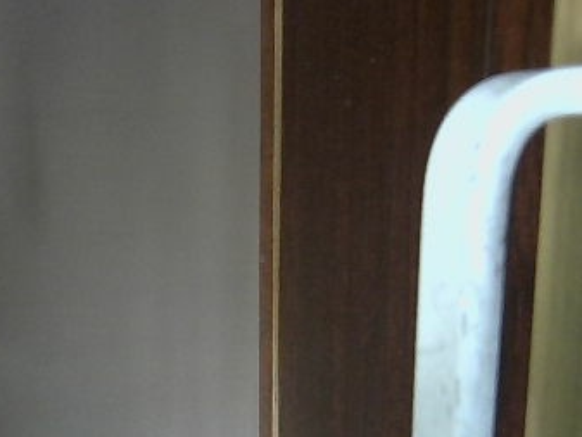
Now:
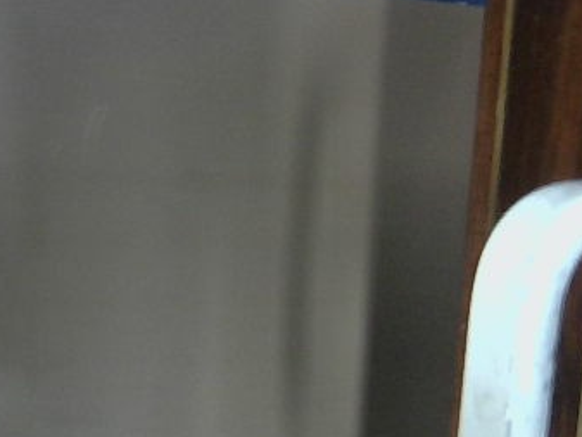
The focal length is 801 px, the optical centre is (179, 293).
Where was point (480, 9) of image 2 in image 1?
out of view
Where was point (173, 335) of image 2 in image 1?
out of view
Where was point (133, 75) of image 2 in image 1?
out of view
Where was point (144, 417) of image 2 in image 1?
out of view
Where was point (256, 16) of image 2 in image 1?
out of view
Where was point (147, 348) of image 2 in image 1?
out of view
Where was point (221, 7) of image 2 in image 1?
out of view
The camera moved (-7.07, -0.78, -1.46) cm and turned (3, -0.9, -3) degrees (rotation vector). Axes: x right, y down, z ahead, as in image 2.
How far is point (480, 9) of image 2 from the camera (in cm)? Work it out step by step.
In image 1: out of view, so can't triangulate
Depth by eye ~ 28.1 cm
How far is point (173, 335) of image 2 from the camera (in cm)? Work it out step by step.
In image 1: out of view, so can't triangulate
Depth by eye ~ 26.8 cm
